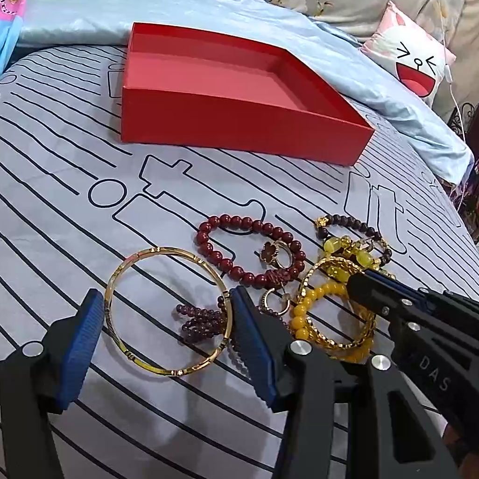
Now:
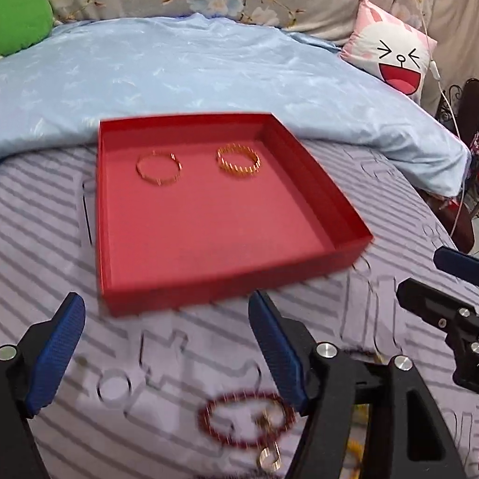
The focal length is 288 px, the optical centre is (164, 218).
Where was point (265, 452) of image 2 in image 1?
[270, 293]
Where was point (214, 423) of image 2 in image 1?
[213, 244]
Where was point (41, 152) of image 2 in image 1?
[73, 46]
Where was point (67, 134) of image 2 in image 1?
[101, 30]
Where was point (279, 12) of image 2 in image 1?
[308, 1]
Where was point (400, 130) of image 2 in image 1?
[406, 105]
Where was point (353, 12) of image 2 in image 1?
[379, 15]
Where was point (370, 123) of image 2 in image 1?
[378, 90]
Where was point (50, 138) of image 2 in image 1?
[85, 33]
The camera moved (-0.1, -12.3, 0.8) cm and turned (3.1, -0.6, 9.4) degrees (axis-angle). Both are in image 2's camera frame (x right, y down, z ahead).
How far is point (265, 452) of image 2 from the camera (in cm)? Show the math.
Match in image 1: (270, 293)
Lens distortion: too large to triangulate
Depth by eye: about 14.2 cm
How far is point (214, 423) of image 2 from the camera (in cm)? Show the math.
Match in image 1: (213, 244)
Lens distortion: too large to triangulate
Depth by eye: about 16.1 cm
